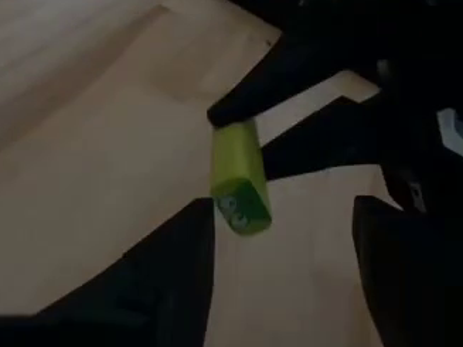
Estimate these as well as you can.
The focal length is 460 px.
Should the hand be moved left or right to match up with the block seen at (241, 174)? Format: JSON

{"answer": "left"}

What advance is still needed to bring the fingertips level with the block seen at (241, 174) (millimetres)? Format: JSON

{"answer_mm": 44}

